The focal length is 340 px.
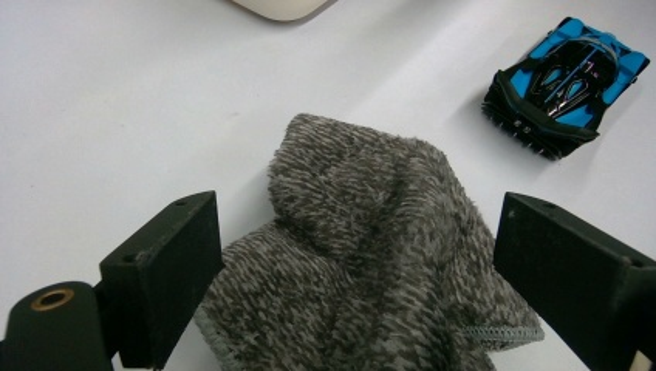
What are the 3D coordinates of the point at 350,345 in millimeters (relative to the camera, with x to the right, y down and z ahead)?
(7, 51, 107)

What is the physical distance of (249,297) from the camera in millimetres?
126

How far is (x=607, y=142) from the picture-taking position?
0.755 feet

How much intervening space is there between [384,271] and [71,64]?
26.7cm

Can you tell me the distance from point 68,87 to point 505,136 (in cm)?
30.2

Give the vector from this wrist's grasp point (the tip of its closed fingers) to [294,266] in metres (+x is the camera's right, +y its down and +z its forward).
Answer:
(-0.023, 0.025, 0.022)

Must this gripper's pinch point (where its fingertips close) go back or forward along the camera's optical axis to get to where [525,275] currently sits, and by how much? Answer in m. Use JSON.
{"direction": "back", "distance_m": 0.025}

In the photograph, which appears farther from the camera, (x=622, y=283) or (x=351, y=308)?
(x=351, y=308)

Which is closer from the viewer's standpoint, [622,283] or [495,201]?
[622,283]

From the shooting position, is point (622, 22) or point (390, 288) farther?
point (622, 22)

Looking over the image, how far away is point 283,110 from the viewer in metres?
0.23

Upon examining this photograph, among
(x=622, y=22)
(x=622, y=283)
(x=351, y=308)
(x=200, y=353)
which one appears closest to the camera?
(x=622, y=283)

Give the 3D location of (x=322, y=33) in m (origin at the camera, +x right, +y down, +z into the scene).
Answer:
(-0.004, -0.123, 0.269)

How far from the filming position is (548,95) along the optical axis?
0.689 feet

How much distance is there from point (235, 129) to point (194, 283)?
15.3 cm

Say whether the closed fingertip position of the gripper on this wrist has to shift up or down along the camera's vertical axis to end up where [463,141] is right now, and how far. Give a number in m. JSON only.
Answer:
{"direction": "up", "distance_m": 0.037}

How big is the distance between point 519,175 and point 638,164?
0.285 feet

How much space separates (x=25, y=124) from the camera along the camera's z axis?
21.3cm

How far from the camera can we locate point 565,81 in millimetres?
212

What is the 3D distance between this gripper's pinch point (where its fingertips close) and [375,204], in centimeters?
2.9

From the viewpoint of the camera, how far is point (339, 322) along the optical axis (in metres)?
0.12

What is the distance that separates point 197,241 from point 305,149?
7.8cm

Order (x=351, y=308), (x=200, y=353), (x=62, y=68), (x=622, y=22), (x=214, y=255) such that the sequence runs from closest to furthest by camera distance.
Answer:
(x=214, y=255)
(x=351, y=308)
(x=200, y=353)
(x=62, y=68)
(x=622, y=22)

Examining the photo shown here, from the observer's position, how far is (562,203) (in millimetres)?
205

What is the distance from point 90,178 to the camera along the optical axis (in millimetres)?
197

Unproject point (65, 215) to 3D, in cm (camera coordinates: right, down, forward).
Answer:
(-14.6, 1.7, 18.5)

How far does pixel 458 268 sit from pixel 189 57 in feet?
0.76
